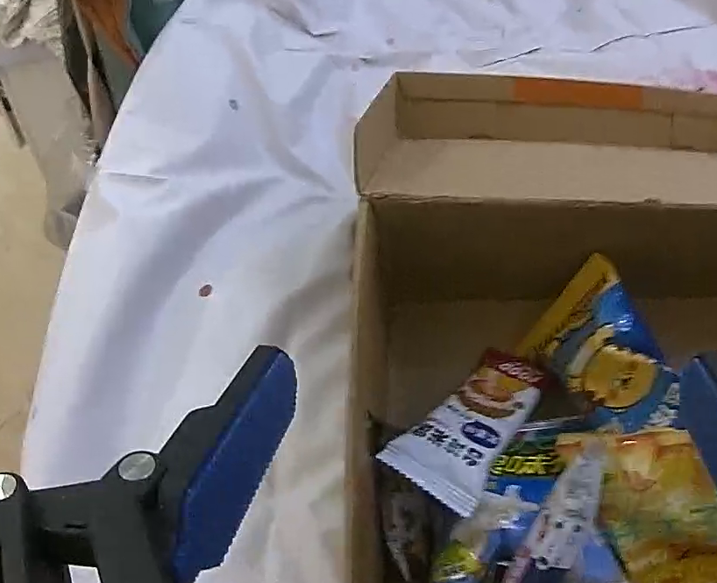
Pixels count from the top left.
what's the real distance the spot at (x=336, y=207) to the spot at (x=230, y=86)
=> 146 millimetres
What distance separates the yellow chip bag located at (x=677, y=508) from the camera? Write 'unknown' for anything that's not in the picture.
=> 176 millimetres
